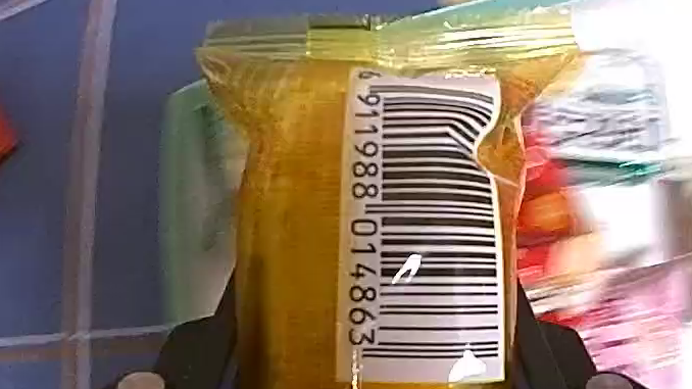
Not the length, the width: how wide is the barcode? Tell me briefly.
Answer: 2.2 cm wide.
